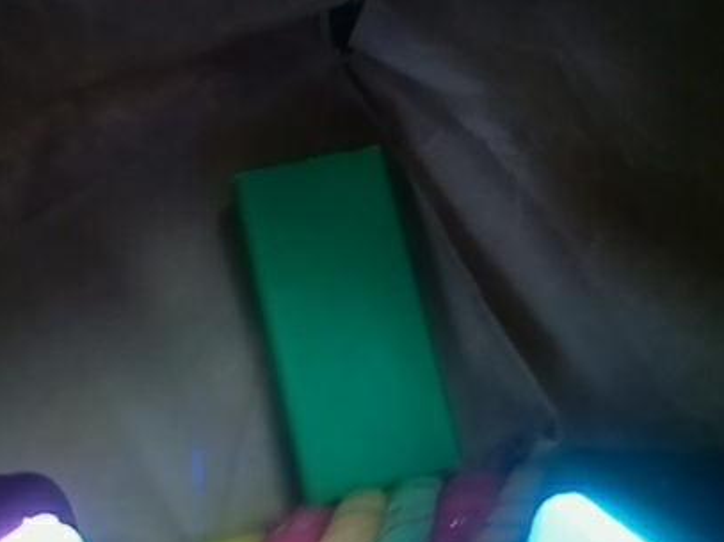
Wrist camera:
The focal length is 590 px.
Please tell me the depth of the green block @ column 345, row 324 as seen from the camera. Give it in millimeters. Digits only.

110

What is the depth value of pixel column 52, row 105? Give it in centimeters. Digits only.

10.3

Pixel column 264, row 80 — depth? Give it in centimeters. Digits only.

12.9

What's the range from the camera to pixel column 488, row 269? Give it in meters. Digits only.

0.126

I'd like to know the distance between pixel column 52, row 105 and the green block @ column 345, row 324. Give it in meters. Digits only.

0.068

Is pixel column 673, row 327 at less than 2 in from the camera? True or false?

false

